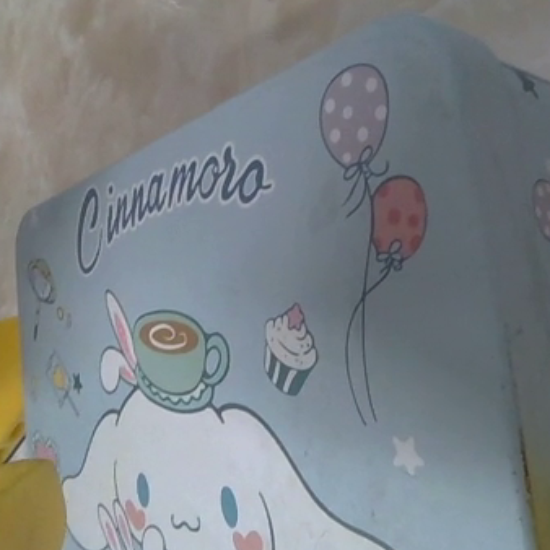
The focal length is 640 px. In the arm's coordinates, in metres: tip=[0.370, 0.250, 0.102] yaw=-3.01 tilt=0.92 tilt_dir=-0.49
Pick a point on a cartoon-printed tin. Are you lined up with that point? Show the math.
Cartoon-printed tin: pixel (344, 319)
Where the gripper would land if it went straight down: (381, 470)
Offset right in the picture ~ -0.007 m
Offset up in the picture ~ 0.024 m
Picture right, in the arm's axes = (cos(yaw), sin(yaw)) = (cos(-3.01), sin(-3.01)) = (-0.991, -0.131)
Picture up, in the arm's axes = (-sin(yaw), cos(yaw)) = (0.131, -0.991)
Move = offset right * picture right + offset up * picture up = -0.007 * (-0.991, -0.131) + 0.024 * (0.131, -0.991) = (0.010, -0.023) m
Target = tip + move = (0.370, 0.250) + (0.010, -0.023) = (0.380, 0.227) m
Length of the move = sqrt(0.010**2 + (-0.023)**2) = 0.025 m
Lined up (within 0.02 m)? 0.025 >= 0.02, so no
